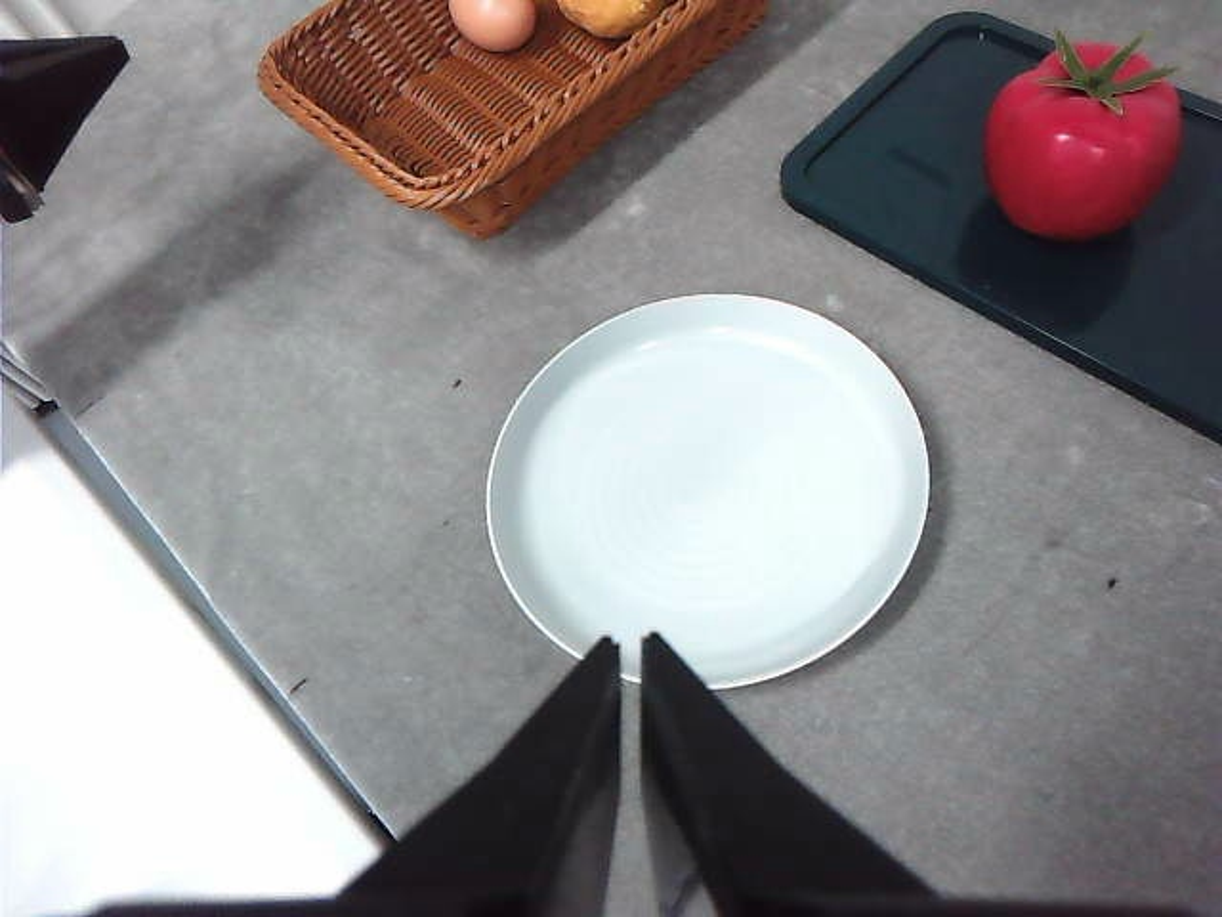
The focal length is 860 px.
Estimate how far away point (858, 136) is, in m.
0.453
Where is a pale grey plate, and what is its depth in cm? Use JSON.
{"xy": [575, 554], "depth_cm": 36.9}
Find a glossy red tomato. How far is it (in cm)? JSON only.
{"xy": [1083, 146], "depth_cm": 34.4}
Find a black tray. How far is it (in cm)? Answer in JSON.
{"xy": [1146, 287], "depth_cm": 37.7}
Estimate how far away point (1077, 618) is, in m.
0.321
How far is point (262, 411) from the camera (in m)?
0.447
